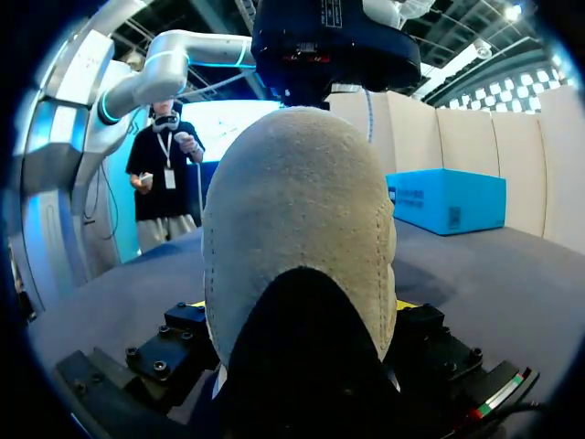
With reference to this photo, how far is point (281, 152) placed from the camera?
0.064 metres

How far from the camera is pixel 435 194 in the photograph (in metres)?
0.343

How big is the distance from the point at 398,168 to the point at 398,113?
23.08 inches

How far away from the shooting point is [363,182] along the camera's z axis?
6.6 cm

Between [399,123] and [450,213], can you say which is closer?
[450,213]

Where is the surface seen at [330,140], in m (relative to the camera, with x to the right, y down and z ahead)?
(0.009, -0.031, 0.065)

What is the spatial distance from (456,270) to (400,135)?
72.61 inches

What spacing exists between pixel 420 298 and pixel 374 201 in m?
0.141

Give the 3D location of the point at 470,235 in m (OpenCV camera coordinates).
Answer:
(0.363, 0.023, 0.308)

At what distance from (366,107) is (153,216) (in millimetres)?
2013

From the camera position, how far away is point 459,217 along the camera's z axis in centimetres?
32.3

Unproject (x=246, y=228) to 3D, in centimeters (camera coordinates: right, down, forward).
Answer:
(-2.0, 0.1, 6.2)

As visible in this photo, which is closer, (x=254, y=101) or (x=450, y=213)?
(x=450, y=213)

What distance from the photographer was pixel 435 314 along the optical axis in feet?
0.223

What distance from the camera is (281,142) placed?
0.064m

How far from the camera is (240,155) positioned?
67 millimetres

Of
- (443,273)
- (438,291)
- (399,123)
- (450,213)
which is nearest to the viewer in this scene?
(438,291)

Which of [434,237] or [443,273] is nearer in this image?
[443,273]

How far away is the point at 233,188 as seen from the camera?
0.217 ft

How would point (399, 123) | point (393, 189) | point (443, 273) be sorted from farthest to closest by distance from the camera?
point (399, 123), point (393, 189), point (443, 273)

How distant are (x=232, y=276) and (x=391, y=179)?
61.0cm

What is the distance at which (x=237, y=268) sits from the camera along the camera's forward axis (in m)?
0.060

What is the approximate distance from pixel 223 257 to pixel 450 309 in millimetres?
178
